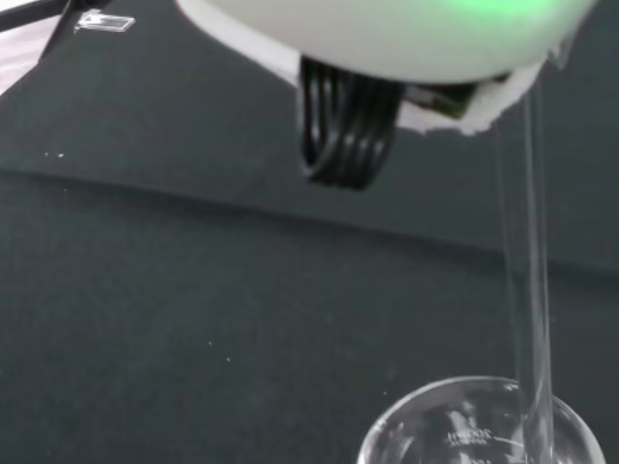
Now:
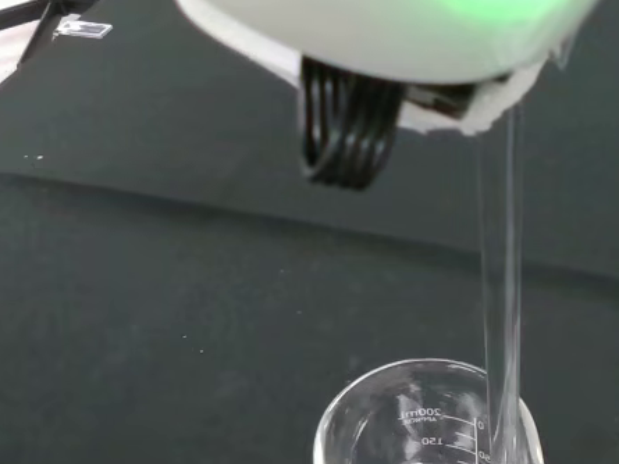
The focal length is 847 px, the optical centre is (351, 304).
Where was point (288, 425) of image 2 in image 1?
[319, 439]
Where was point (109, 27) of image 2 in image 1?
[131, 20]
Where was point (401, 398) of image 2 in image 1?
[448, 418]
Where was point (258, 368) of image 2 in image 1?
[286, 377]
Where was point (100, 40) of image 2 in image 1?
[122, 35]
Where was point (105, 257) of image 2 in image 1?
[126, 258]
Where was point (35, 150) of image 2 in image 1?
[55, 148]
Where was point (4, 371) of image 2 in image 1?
[22, 378]
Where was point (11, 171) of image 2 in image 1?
[31, 168]
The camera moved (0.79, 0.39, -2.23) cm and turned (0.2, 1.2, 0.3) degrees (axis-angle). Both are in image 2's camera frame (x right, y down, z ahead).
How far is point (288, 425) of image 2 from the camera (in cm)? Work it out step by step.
Match in image 1: (319, 439)
Lens distortion: small
Without the rotation = (319, 439) rotated by (-0.2, -1.2, -0.3) degrees = (302, 442)
Parallax in y = 442 - 425 = 17 px
Pixels from centre = 442 - 304 = 138 px
Depth = (focal length × move down - pixels from centre × move ahead) / parallax = (847 × 0.39 - 138 × (-2.23)) / 17 = (330.33 - (-307.74)) / 17 = 638.07 / 17 = 37.5 cm
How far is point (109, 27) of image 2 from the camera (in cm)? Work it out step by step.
Match in image 1: (131, 20)
Lens distortion: small
Without the rotation = (131, 20) rotated by (-0.2, -1.2, -0.3) degrees = (111, 23)
Parallax in y = 23 - 27 = -4 px, too small to triangulate
Depth by eye ≈ 68.1 cm
